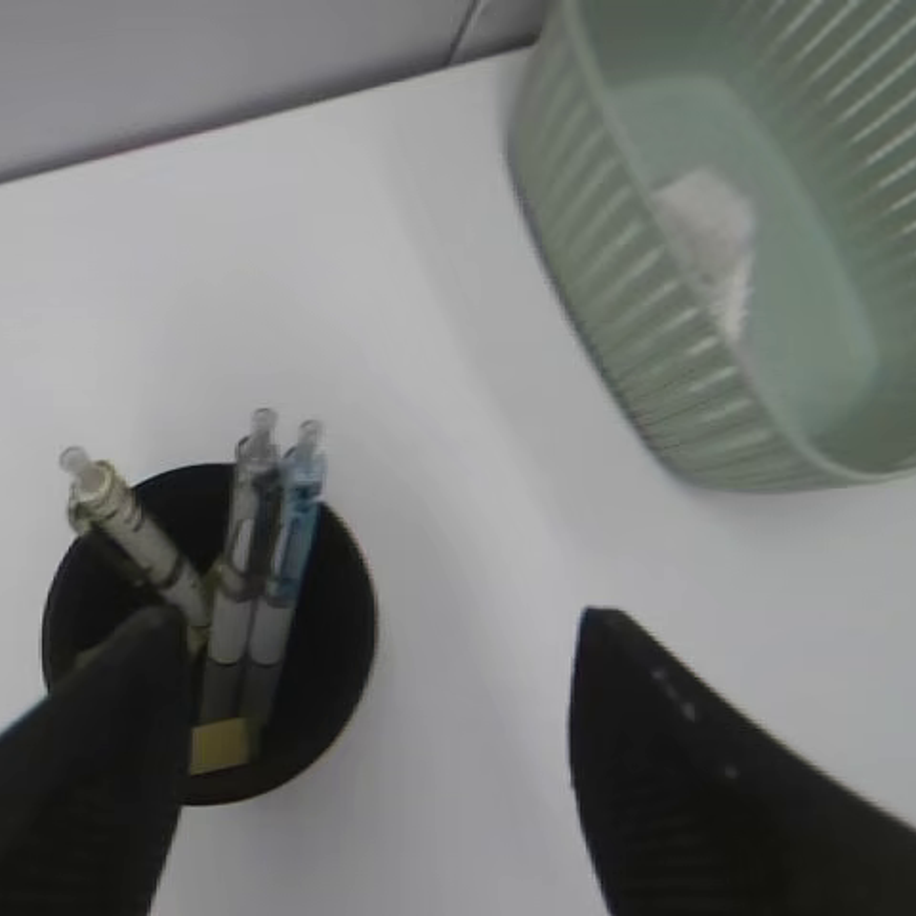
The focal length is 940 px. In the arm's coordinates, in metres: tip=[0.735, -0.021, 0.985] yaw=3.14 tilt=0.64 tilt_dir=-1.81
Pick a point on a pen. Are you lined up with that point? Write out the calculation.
Pen: pixel (102, 506)
Going straight down, the gripper lands at: (277, 666)
Offset right in the image ≈ -0.045 m
Offset up in the image ≈ 0.036 m
Image right, in the arm's axes = (cos(yaw), sin(yaw)) = (cos(3.14), sin(3.14)) = (-1.000, 0.002)
Image up, in the arm's axes = (-sin(yaw), cos(yaw)) = (-0.002, -1.000)
Move = offset right · image right + offset up · image up = -0.045 · (-1.000, 0.002) + 0.036 · (-0.002, -1.000) = (0.045, -0.036) m
New position = tip + move = (0.735, -0.021) + (0.045, -0.036) = (0.780, -0.057) m
Distance to move = √(0.045² + (-0.036)²) = 0.058 m
Lined up (within 0.02 m)? 0.058 ≥ 0.02, so no
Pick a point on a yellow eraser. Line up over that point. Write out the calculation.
Yellow eraser: pixel (220, 743)
Going straight down, the gripper lands at: (277, 666)
Offset right in the image ≈ -0.014 m
Offset up in the image ≈ -0.020 m
Image right, in the arm's axes = (cos(yaw), sin(yaw)) = (cos(3.14), sin(3.14)) = (-1.000, 0.002)
Image up, in the arm's axes = (-sin(yaw), cos(yaw)) = (-0.002, -1.000)
Move = offset right · image right + offset up · image up = -0.014 · (-1.000, 0.002) + (-0.020) · (-0.002, -1.000) = (0.014, 0.020) m
New position = tip + move = (0.735, -0.021) + (0.014, 0.020) = (0.749, -0.001) m
Distance to move = √(0.014² + 0.020²) = 0.024 m
Lined up before moving (within 0.02 m)? 0.024 ≥ 0.02, so no
